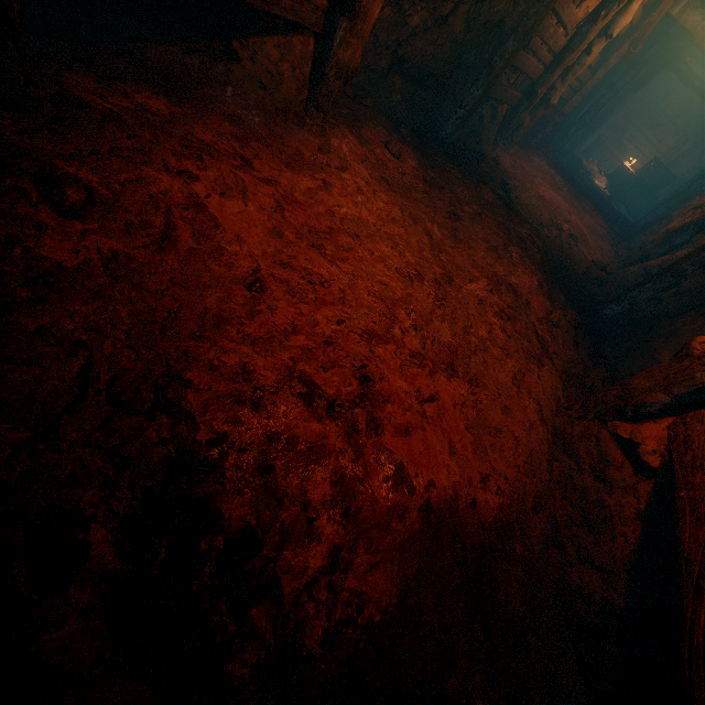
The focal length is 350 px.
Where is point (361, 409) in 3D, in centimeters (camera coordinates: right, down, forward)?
(6, 34, 213)

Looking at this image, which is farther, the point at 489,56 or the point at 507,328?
the point at 489,56

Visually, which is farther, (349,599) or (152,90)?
(152,90)

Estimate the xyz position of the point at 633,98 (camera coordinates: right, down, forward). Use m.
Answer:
(13.79, -12.44, 17.27)

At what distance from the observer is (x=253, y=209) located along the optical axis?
105 inches

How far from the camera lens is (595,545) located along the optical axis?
254 centimetres

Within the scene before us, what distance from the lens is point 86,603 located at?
1276 mm

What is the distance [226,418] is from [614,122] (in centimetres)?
2553

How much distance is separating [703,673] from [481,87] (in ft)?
23.6

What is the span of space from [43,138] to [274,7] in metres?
2.06

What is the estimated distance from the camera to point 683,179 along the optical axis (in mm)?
17688

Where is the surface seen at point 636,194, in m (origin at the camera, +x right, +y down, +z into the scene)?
(13.00, -7.25, 16.16)

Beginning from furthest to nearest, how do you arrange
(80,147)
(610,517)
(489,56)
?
(489,56)
(610,517)
(80,147)

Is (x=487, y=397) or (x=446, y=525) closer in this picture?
(x=446, y=525)

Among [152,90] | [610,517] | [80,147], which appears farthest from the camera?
[152,90]

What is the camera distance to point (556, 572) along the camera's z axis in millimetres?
2477

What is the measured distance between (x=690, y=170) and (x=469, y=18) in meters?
19.9

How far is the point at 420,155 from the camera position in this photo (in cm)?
519

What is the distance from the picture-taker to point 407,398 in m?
2.40

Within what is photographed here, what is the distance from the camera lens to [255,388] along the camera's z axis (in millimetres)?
1896

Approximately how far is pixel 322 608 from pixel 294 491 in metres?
0.49

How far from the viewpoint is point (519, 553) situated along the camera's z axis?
235 cm

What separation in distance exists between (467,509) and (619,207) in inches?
683
